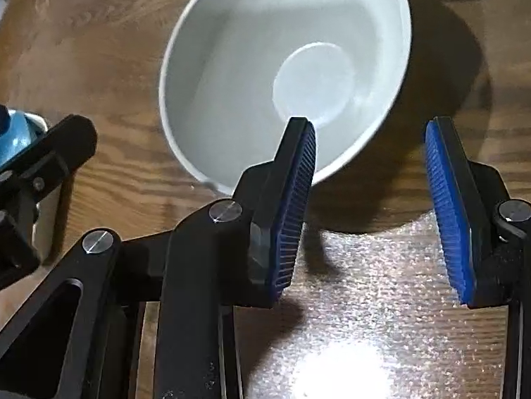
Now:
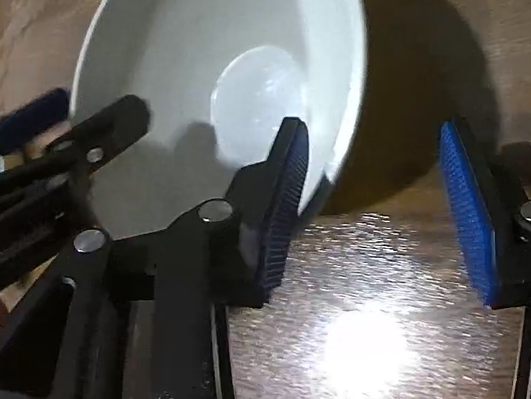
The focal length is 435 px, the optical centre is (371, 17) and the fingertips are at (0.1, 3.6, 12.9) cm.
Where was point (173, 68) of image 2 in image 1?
[242, 60]
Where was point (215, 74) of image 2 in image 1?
[277, 65]
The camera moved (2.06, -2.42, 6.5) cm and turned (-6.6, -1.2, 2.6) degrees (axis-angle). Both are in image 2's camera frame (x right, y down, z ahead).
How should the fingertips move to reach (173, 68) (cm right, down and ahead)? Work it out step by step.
In image 1: (242, 60)
Lens distortion: too large to triangulate
Depth by eye ≈ 18.5 cm
Right of the camera ≈ -9.1 cm
Down from the camera ≈ 2.3 cm
From the fingertips = (right, down, depth) − fingertips = (-9.1, 2.3, 18.5) − (0.1, 3.6, 12.9) = (-9.2, -1.3, 5.6) cm
Between the fingers? no
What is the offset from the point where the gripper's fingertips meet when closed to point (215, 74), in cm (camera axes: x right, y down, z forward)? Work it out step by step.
In image 1: (277, 65)
Lens distortion: too large to triangulate
Depth by eye ≈ 18.8 cm
Right of the camera ≈ -7.1 cm
Down from the camera ≈ 2.6 cm
From the fingertips = (right, down, depth) − fingertips = (-7.1, 2.6, 18.8) − (0.1, 3.6, 12.9) = (-7.2, -1.0, 5.9) cm
Between the fingers? no
